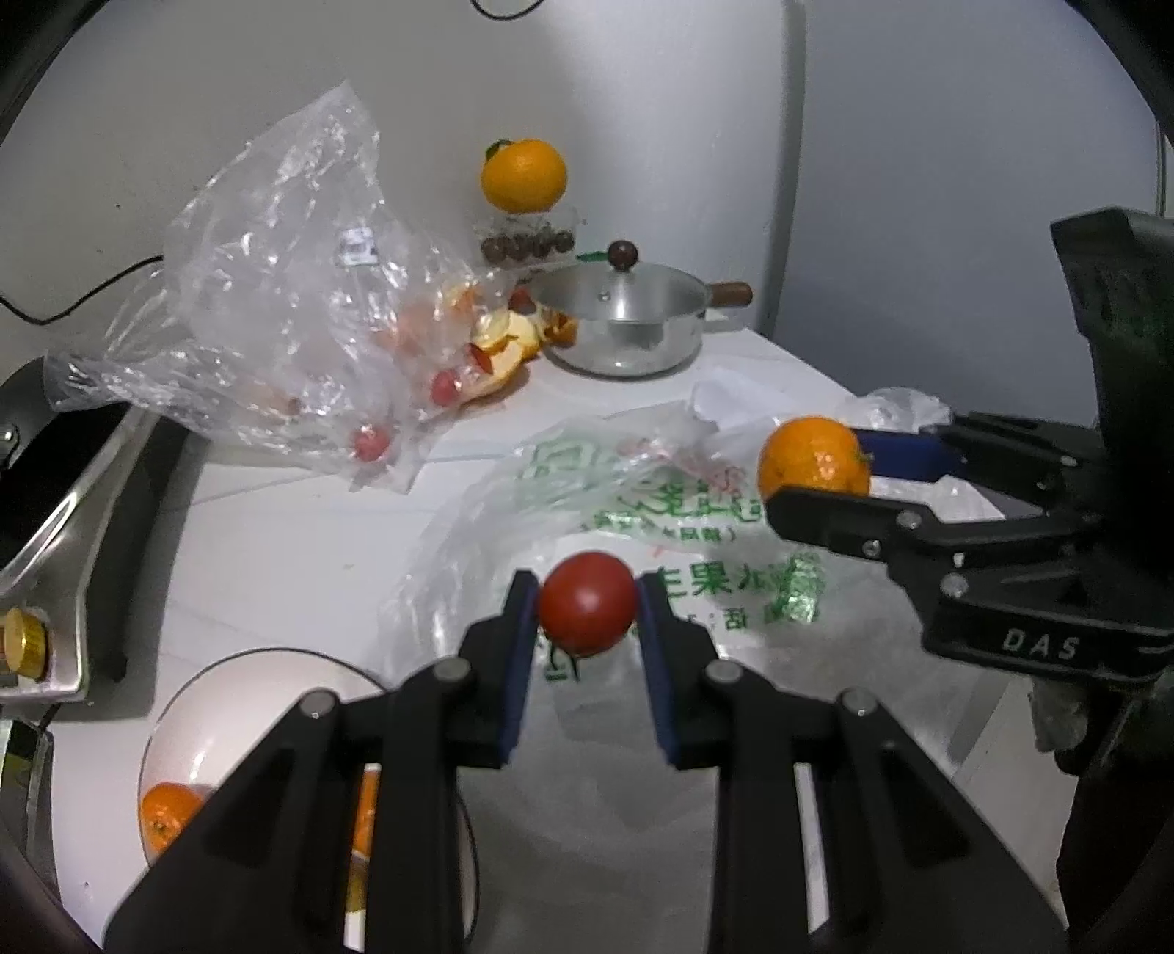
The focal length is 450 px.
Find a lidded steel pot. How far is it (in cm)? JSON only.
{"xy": [624, 323], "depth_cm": 34.2}
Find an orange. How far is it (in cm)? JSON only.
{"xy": [523, 175], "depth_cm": 39.5}
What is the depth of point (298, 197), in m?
0.20
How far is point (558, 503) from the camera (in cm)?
23.5
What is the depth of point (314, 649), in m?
0.19
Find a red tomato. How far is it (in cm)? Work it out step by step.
Position in the image: (588, 613)
Opposite edges: (544, 635), (631, 571)
Apparent span = sqrt((631 - 544)^2 + (635 - 571)^2) = 108 px
Actual span: about 2.8 cm
Distance from the camera = focal length * actual span / apparent span = 450 * 2.8 / 108 = 11.7 cm
